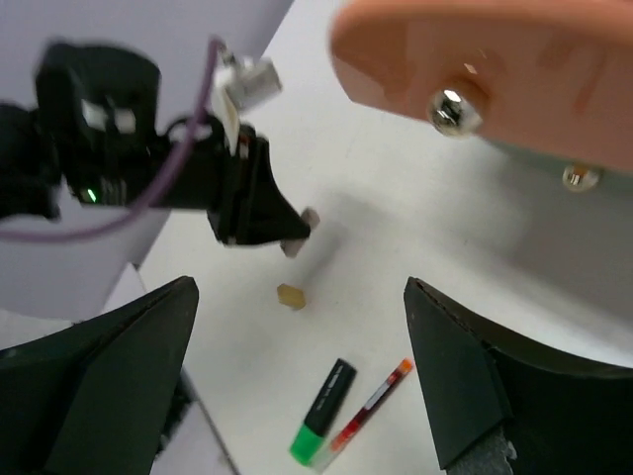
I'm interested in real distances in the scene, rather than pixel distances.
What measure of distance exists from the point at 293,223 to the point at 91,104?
19.4 cm

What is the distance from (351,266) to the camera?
43.3 centimetres

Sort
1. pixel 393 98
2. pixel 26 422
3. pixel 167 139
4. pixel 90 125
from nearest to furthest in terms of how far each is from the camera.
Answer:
pixel 26 422 → pixel 393 98 → pixel 90 125 → pixel 167 139

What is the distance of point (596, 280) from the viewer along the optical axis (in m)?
0.278

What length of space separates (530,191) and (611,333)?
12.8 cm

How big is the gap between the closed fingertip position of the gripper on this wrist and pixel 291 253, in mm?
281

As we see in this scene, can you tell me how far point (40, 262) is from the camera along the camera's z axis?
2.409 feet

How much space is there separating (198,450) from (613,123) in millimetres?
533

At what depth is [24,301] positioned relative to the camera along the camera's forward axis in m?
0.746

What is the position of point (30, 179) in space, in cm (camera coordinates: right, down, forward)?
(-19.3, -4.3, 25.8)

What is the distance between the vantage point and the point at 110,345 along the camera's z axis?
87 mm

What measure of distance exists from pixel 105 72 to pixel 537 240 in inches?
13.22

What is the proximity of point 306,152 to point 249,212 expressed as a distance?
248 millimetres

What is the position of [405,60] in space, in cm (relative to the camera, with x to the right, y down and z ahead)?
(3.6, -7.5, 15.9)

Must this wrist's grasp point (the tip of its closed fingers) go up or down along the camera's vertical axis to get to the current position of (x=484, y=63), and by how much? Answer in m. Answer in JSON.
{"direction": "up", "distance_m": 0.078}

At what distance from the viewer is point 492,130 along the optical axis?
16.5cm

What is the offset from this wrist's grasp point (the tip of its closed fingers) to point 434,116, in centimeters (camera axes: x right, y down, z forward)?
(5.3, -6.7, 0.4)

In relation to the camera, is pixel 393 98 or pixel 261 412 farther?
pixel 261 412

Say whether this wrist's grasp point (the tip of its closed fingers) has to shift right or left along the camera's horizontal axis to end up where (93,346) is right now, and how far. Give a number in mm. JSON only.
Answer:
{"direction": "left", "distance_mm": 41}

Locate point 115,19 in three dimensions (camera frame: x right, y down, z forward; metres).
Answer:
(-0.342, -0.380, 0.649)

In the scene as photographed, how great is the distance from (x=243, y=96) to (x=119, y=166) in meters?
0.106

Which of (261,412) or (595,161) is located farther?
(261,412)

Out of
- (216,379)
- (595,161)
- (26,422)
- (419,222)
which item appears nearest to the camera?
(26,422)

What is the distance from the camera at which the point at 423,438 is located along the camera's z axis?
319 mm

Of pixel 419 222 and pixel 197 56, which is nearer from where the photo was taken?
pixel 419 222

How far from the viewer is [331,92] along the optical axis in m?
0.570

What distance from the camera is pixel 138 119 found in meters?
0.255
